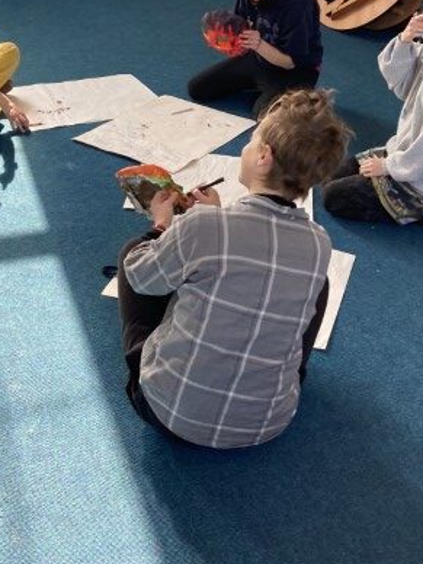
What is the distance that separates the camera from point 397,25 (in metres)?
3.91

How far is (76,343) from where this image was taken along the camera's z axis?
178 cm

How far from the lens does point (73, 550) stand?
4.45ft

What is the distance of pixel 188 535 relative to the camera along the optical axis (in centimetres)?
140

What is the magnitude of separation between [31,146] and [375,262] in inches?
50.6

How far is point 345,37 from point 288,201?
2.84m

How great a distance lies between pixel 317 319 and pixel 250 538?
0.45m

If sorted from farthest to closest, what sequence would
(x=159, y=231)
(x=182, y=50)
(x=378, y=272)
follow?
(x=182, y=50), (x=378, y=272), (x=159, y=231)

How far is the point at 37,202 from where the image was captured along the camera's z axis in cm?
230

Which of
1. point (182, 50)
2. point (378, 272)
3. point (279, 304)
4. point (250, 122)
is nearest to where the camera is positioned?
point (279, 304)

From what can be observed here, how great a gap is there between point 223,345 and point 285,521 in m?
0.38

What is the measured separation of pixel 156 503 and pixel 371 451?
474 millimetres

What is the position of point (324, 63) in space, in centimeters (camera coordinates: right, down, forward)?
(54, -104, 350)

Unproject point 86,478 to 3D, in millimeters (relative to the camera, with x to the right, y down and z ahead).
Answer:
(-248, 388, 1482)

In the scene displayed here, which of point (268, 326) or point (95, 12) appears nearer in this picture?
point (268, 326)

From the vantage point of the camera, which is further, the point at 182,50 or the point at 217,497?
the point at 182,50

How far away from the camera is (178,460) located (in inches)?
60.6

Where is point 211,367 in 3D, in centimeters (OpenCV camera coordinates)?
(0, 15, 135)

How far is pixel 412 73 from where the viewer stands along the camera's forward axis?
7.59ft

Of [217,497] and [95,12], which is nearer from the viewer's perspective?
[217,497]

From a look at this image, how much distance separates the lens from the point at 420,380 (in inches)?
70.4

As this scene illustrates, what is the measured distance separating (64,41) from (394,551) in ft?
9.49

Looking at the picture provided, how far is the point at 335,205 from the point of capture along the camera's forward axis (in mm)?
2345
